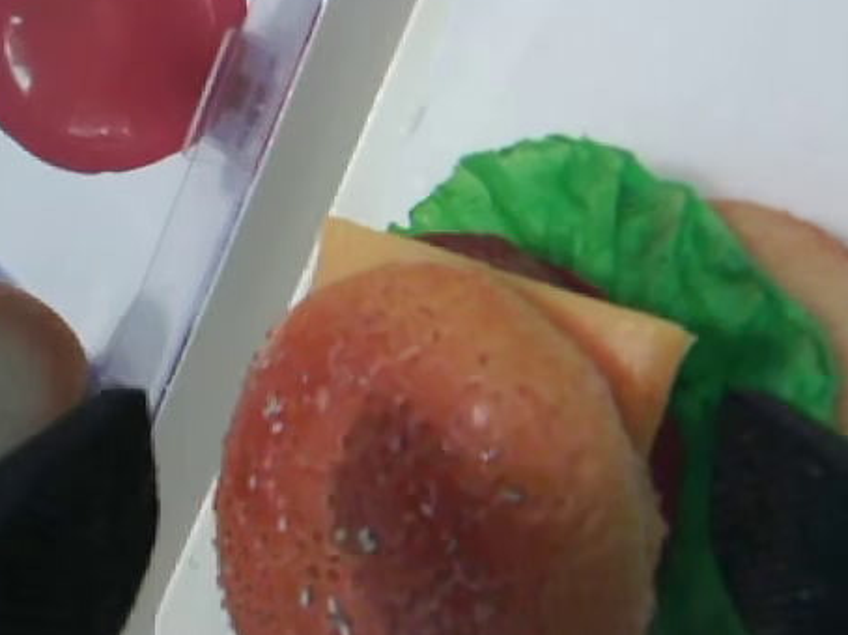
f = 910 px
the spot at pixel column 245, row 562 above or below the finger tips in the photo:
below
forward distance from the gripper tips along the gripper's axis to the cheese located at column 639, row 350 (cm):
2.3
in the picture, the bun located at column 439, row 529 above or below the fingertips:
below
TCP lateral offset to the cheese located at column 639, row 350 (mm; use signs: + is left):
-33
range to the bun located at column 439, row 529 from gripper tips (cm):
1.6
